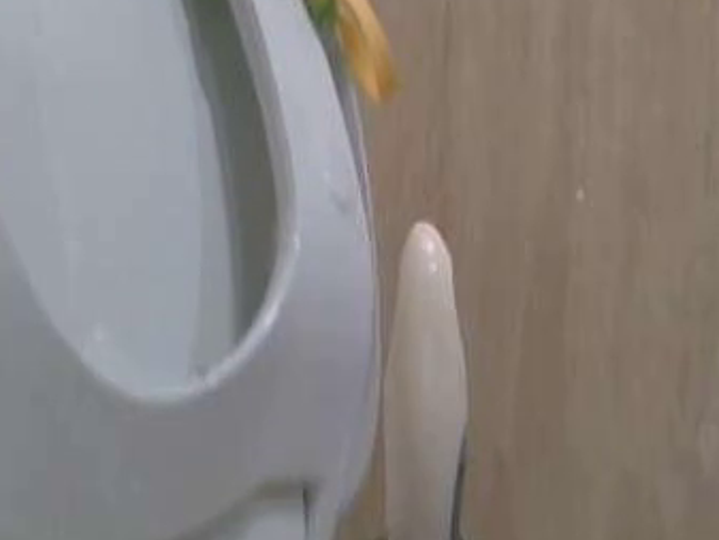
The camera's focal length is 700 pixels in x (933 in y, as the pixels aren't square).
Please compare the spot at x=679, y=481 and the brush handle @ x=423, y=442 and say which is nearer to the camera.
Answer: The brush handle @ x=423, y=442.
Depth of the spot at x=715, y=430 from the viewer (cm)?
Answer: 62.7cm.
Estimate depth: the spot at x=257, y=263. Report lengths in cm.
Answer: 47.1cm.
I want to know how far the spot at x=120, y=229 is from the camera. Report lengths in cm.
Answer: 40.5cm.
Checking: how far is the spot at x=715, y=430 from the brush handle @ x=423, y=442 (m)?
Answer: 0.559m.
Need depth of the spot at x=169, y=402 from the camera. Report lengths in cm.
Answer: 35.5cm.
